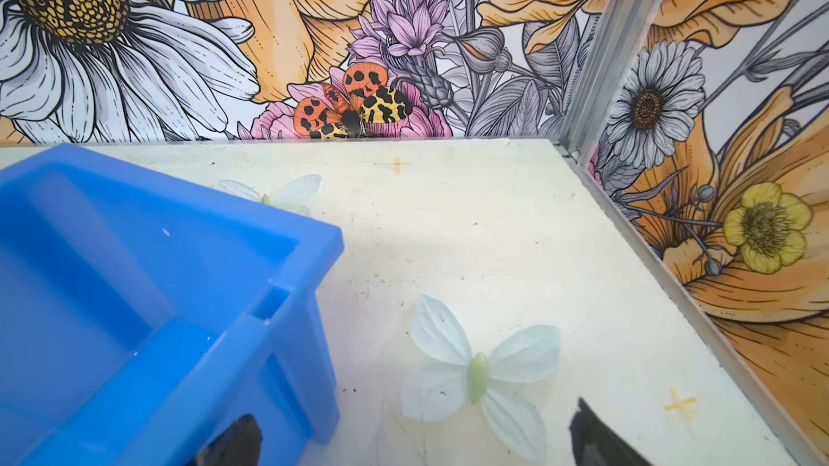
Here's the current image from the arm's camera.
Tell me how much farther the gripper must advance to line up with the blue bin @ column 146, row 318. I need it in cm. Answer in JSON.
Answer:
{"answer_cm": 9.5}
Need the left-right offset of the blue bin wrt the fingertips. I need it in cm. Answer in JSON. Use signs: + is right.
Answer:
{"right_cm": -16.4}
